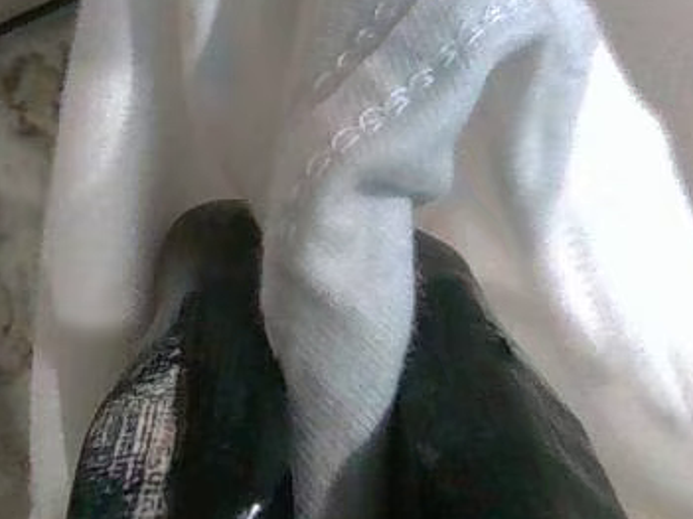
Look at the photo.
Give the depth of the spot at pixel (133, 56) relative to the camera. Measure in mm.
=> 95 millimeters
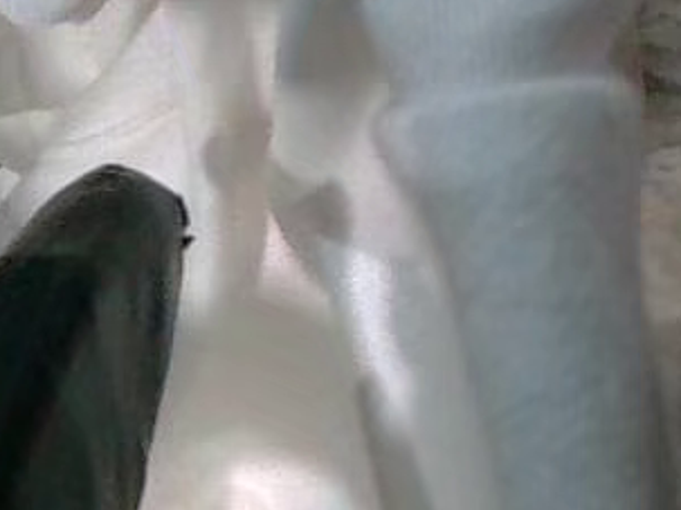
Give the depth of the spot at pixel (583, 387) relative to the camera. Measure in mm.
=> 85 millimeters
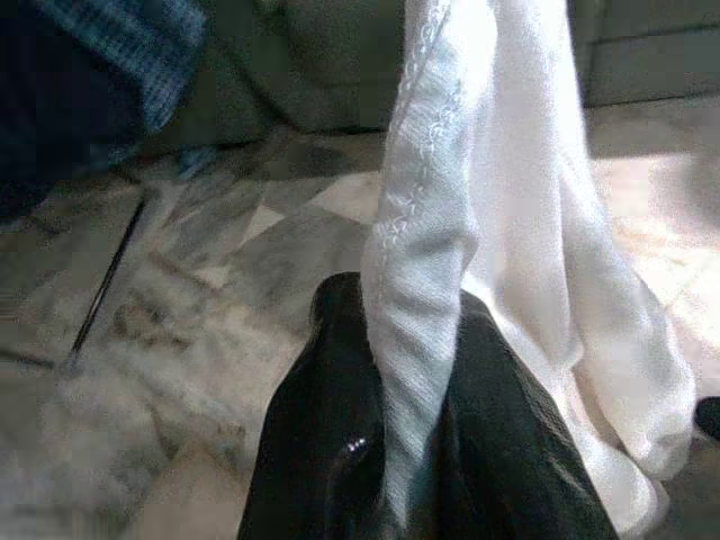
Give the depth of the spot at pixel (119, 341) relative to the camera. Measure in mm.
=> 1078 millimeters
